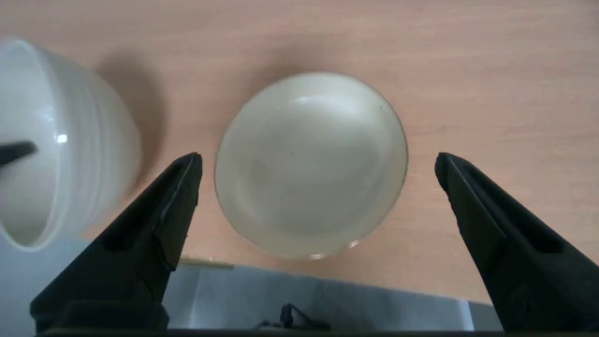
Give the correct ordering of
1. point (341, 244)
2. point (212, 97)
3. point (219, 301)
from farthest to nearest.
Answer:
1. point (219, 301)
2. point (212, 97)
3. point (341, 244)

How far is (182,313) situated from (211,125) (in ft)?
3.057

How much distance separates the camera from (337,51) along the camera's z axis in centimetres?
25.1

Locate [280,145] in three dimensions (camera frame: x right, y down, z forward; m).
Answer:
(-0.013, -0.017, 0.233)

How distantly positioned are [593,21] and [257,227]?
0.267 m

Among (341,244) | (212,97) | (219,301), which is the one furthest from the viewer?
(219,301)

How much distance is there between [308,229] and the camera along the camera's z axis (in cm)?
20.4

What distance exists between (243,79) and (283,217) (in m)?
0.131

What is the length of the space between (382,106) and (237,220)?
0.133 m

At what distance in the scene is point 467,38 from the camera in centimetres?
22.4

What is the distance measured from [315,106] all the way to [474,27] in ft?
0.432

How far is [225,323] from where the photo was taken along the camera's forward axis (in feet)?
3.191

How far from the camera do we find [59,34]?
0.375 meters

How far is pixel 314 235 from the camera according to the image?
20.2 cm

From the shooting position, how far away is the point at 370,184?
20.4 cm

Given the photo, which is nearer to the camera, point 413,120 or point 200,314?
point 413,120

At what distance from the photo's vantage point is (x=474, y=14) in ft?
0.755

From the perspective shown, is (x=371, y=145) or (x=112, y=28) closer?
(x=371, y=145)

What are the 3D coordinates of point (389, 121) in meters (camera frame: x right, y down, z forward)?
(0.065, -0.033, 0.216)

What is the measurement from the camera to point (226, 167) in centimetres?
23.9

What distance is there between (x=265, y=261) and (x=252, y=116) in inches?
4.49

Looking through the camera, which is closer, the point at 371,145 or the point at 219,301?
the point at 371,145

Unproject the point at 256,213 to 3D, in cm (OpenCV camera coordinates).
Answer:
(-2.9, 3.3, 21.8)
